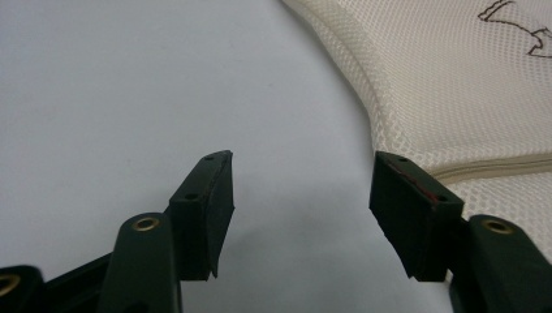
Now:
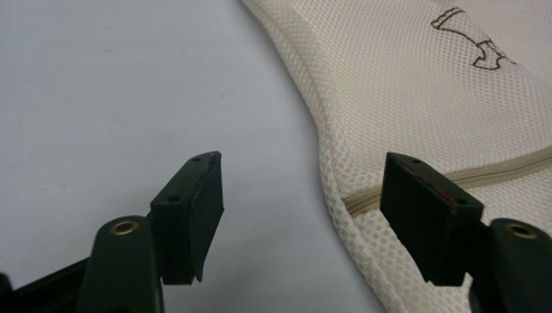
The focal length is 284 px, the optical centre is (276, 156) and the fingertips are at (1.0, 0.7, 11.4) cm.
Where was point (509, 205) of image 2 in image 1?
out of view
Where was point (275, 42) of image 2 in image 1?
[320, 35]
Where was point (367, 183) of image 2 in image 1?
[425, 162]
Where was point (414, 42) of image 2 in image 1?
[461, 34]
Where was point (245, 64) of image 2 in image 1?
[291, 57]
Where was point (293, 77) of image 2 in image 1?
[340, 67]
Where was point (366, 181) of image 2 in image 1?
[424, 161]
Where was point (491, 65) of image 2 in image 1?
[549, 53]
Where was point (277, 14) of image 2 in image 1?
[322, 9]
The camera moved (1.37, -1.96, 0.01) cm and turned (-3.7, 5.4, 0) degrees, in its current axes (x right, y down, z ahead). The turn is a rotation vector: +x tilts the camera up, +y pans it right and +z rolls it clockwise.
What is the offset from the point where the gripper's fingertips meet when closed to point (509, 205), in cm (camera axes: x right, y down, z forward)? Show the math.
In image 1: out of view, so can't triangulate
Depth ≈ 16.3 cm
Right of the camera ≈ 13.6 cm
Down from the camera ≈ 2.8 cm
Offset = (right, down, depth) - fingertips = (13.6, 2.8, 16.3) - (1.0, 0.7, 11.4) = (12.6, 2.1, 4.9) cm
If I closed now, would that point be between the fingertips? no
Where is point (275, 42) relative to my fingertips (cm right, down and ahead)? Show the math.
In image 1: (320, 35)
Lens distortion: small
Without the rotation = (320, 35) rotated by (3.7, -5.4, 0) degrees = (294, 14)
Shift in y = 14 - 42 = -28 px
Pixels from centre = 14 - 156 = -142 px
Depth = (focal length × move down - pixels from centre × move ahead) / shift = (284 × (-1.96) - (-142) × 0.01) / (-28) = (-556.64 - (-1.42)) / (-28) = -555.22 / (-28) = 19.8 cm
Right of the camera = (x - centre x) × depth / focal length = (275 - 276) × 19.8 / 284 = -0.1 cm
Down from the camera = (y - centre y) × depth / focal length = (42 - 156) × 19.8 / 284 = -7.9 cm
Offset = (right, down, depth) - fingertips = (-0.1, -7.9, 19.8) - (1.0, 0.7, 11.4) = (-1.1, -8.6, 8.4) cm
If I closed now, would that point be between the fingertips? no
